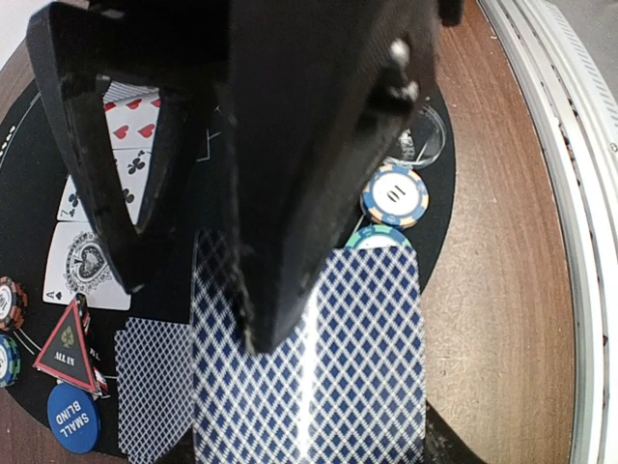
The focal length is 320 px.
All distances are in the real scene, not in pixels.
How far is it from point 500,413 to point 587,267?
0.123 m

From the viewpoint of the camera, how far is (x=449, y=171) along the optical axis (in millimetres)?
203

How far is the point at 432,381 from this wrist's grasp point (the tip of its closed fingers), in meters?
0.097

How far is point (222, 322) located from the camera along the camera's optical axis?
0.070m

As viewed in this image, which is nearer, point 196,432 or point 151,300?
point 196,432

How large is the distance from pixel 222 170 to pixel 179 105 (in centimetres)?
11.6

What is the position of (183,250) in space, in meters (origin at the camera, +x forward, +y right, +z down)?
(0.188, -0.082, 0.006)

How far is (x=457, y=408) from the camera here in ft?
0.514

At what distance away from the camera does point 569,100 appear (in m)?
0.237

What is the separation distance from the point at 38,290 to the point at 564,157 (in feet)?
1.407

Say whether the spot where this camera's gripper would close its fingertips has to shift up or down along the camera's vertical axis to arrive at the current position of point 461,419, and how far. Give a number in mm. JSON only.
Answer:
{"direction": "down", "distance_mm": 48}

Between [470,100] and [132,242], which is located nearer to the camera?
[132,242]

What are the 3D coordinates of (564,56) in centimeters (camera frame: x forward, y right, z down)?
(25.6, 28.3, -21.2)

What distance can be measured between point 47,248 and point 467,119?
340 millimetres

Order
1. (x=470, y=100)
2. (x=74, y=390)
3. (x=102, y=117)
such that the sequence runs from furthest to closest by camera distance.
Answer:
1. (x=470, y=100)
2. (x=74, y=390)
3. (x=102, y=117)

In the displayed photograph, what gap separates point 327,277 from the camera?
2.99 inches

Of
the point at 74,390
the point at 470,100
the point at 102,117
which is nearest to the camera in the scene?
the point at 102,117

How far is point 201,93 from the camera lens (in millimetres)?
91

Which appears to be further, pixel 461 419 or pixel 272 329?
pixel 461 419

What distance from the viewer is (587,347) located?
16.1 cm

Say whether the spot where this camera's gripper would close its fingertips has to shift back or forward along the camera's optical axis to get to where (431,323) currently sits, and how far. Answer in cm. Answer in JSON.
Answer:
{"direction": "forward", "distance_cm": 8.0}

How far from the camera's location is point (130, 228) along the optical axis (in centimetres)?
7.8

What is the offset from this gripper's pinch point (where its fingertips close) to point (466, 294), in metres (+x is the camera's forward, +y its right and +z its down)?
(0.085, 0.088, -0.022)

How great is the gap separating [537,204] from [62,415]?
0.361 m

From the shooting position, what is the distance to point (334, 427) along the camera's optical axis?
6.4 centimetres

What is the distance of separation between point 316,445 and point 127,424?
0.152 metres

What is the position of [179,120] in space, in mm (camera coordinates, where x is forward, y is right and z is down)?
(90, -43, -38)
